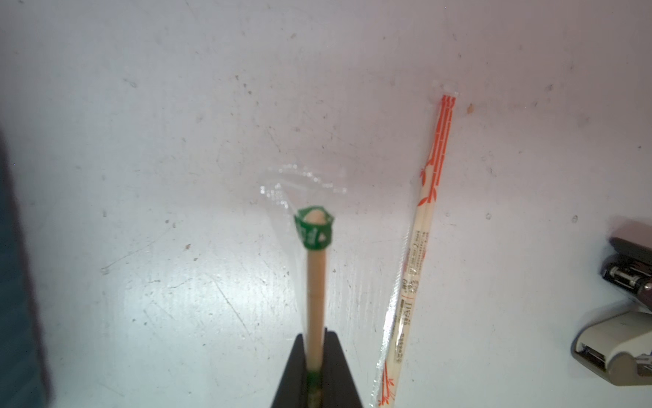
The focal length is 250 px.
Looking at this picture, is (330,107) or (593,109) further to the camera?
(593,109)

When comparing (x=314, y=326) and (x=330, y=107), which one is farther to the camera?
(x=330, y=107)

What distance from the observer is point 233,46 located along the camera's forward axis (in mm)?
149

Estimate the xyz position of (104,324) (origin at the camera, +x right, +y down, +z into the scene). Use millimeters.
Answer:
(-146, 74, 160)

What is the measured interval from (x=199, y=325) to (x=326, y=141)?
14.7 cm

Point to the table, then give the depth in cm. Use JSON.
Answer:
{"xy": [167, 137], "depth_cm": 15.0}

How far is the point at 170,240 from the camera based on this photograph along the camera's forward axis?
0.159 metres

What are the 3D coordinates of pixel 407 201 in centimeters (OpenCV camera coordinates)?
(5.8, -0.2, 17.9)

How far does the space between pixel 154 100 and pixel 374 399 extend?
254mm

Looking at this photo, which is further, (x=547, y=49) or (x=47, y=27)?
(x=547, y=49)

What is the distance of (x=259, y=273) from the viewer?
0.172 m

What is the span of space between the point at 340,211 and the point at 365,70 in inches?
3.47

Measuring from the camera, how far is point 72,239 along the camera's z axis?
0.149 meters

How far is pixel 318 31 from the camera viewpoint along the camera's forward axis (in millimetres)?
155

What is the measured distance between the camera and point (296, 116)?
160mm

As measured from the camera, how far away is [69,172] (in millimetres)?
144

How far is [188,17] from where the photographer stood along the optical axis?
14.3 cm

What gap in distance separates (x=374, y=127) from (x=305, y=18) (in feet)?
0.248
